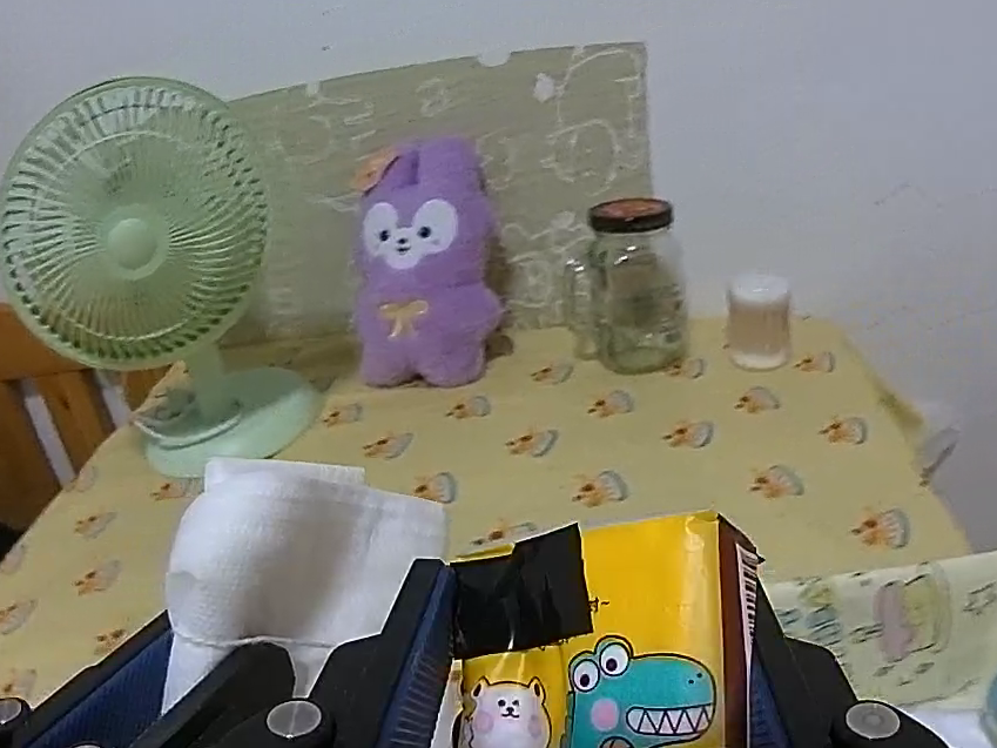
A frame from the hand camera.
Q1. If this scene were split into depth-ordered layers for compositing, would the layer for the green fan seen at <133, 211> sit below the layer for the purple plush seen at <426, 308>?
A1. No.

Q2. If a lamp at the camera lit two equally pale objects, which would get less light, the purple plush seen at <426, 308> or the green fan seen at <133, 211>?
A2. The purple plush.

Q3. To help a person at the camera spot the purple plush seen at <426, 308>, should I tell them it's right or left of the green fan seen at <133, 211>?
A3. Right.

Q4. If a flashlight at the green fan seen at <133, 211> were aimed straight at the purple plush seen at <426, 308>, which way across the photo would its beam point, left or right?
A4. Right.

